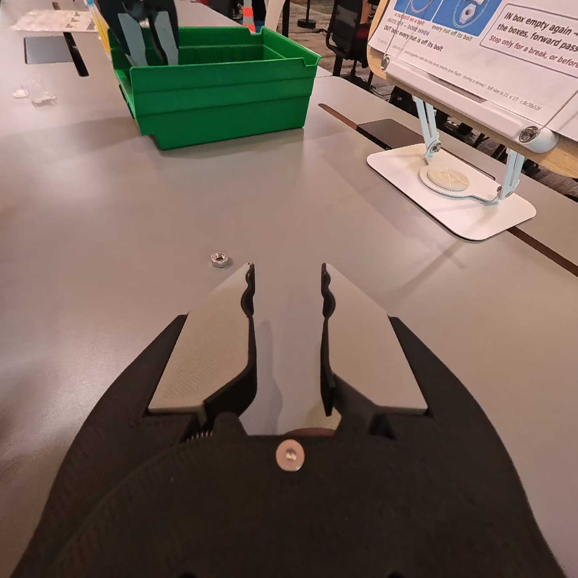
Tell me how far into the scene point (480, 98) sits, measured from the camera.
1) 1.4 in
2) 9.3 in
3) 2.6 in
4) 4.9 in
2)

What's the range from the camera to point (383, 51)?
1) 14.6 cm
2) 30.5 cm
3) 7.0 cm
2)

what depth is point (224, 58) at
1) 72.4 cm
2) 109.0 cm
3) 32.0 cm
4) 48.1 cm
4)

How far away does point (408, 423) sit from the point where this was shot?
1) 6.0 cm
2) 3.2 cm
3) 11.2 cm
1)

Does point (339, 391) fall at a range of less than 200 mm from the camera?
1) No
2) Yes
2)

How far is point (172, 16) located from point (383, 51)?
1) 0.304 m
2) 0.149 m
1)

